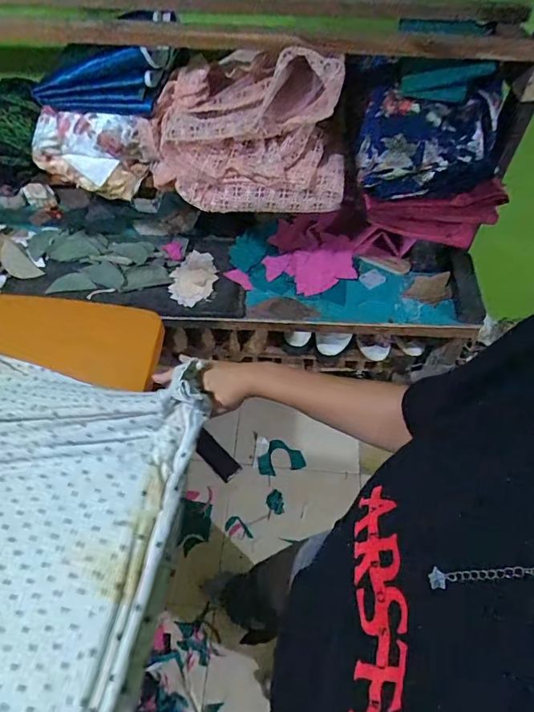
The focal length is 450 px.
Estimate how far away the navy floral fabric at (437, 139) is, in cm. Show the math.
Opposite edges: (358, 137), (496, 137)
Real span ≈ 22.3 cm
Span in pixels = 496 - 358 = 138 px
Distance = focal length · real span / span in pixels = 450 · 22.3 / 138 = 72.7 cm
